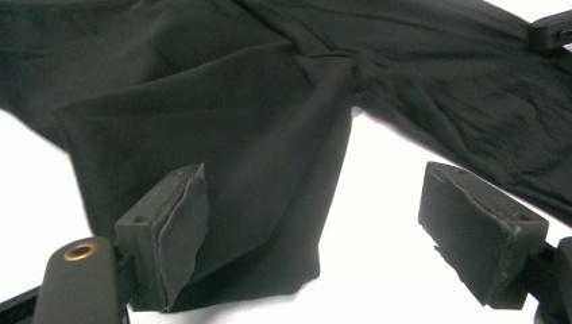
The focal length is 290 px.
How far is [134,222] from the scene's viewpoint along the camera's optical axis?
0.214 feet

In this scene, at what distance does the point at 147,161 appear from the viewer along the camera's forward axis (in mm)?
131

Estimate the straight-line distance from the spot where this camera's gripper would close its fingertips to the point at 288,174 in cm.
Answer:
4.4

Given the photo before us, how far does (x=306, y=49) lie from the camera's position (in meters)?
0.21

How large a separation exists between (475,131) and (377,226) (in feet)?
0.37

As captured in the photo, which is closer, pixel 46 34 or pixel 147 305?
pixel 147 305

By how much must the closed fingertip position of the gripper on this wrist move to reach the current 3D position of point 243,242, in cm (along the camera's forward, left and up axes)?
(1.3, 2.8, -2.7)

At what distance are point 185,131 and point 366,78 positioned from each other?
0.432ft

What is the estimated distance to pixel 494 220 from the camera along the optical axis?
65mm

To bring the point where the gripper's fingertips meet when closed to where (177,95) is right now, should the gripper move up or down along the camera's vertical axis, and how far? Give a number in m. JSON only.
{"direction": "up", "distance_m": 0.044}

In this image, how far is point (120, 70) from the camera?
16.7 centimetres

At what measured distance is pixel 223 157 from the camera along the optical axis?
15.2 cm

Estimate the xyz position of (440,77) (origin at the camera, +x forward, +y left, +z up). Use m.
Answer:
(0.225, -0.119, 0.065)

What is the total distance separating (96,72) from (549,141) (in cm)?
31.0

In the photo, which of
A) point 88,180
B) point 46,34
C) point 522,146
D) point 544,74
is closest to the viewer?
point 88,180

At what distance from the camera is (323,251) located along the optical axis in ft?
0.48

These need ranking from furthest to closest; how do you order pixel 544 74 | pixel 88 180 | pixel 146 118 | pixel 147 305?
pixel 544 74 > pixel 146 118 > pixel 88 180 > pixel 147 305

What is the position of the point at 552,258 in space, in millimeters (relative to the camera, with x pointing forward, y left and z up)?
(61, -56, -20)

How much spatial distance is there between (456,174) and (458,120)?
0.15 metres

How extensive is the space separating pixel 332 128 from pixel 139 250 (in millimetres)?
137

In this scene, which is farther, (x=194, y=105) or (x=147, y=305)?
(x=194, y=105)

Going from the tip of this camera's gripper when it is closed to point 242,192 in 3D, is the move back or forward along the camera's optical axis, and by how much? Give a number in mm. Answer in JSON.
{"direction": "forward", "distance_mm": 27}

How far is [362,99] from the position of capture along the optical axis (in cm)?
19.9

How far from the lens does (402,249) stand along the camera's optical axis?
6.19 inches

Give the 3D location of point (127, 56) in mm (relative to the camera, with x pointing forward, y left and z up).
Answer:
(173, 94, 63)

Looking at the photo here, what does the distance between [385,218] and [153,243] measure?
0.13 meters
